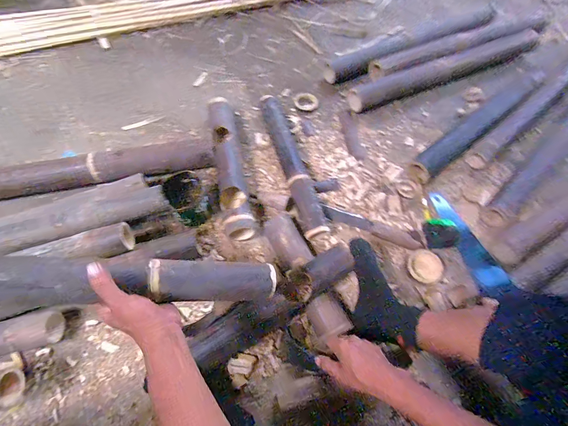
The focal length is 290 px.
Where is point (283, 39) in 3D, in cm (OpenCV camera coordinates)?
(-0.3, -66.2, 110.3)

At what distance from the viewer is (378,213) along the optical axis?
789 millimetres

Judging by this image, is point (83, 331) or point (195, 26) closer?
point (83, 331)

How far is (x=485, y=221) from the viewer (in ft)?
2.563

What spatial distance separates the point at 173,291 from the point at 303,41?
1041 mm

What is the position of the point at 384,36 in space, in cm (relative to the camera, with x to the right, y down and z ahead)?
(37.6, -65.7, 107.7)

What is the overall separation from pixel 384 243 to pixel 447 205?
23.1 cm

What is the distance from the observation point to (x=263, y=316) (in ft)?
2.153

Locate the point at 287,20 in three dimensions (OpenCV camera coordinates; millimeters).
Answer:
(12, -758, 1140)

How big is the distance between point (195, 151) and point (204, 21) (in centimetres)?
66.6

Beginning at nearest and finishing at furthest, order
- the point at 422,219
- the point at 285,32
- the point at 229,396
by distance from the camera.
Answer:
the point at 229,396
the point at 422,219
the point at 285,32

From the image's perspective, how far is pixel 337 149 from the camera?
88.9 centimetres

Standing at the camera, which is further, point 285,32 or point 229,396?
point 285,32

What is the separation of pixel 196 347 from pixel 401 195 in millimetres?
653

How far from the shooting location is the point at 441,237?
0.725 m

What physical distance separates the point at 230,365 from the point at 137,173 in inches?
20.04

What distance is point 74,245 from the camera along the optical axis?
58.4 centimetres

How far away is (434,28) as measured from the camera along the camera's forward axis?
1010 mm

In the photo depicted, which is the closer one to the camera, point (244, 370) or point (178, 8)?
point (244, 370)

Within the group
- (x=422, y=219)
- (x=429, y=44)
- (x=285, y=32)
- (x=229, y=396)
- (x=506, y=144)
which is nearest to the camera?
(x=229, y=396)

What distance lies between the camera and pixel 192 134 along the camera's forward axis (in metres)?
0.871

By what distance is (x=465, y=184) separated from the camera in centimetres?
83.6

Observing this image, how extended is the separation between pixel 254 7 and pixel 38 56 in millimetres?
797
